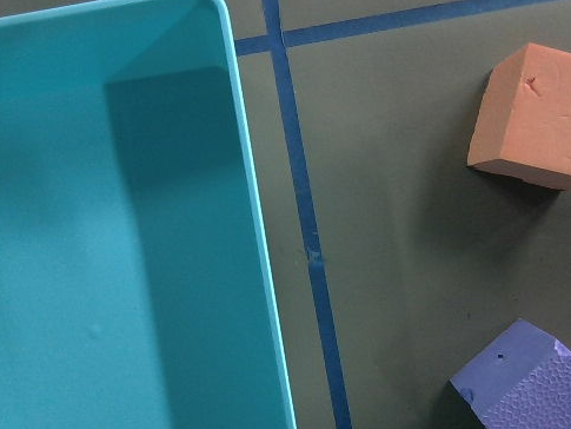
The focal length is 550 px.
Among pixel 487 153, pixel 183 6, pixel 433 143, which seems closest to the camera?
pixel 183 6

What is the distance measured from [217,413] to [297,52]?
9.10 inches

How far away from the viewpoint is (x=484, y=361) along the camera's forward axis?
1.086 feet

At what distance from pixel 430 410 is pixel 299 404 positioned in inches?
3.26

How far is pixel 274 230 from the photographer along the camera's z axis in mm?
342

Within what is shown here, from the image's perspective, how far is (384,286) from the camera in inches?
13.47

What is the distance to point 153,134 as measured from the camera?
0.341 meters

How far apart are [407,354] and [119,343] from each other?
0.597 ft

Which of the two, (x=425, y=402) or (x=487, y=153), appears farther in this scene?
(x=425, y=402)

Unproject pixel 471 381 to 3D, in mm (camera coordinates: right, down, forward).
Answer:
(111, 100, 325)

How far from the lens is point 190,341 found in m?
0.345

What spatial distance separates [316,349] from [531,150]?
0.172m

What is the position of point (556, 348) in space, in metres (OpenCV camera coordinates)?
(0.144, 0.071, 0.288)

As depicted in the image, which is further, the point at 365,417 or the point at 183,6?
the point at 365,417

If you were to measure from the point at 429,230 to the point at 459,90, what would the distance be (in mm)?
88

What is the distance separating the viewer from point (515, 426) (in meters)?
0.288

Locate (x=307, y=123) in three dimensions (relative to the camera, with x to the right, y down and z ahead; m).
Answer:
(0.014, -0.057, 0.339)

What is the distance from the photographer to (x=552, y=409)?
0.286 meters

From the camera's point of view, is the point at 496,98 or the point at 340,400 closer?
the point at 496,98

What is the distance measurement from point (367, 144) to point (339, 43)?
6.4cm

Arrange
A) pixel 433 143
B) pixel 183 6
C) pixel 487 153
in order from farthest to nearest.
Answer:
1. pixel 433 143
2. pixel 487 153
3. pixel 183 6

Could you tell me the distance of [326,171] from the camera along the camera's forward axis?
0.340 m

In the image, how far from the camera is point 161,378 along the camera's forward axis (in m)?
0.347
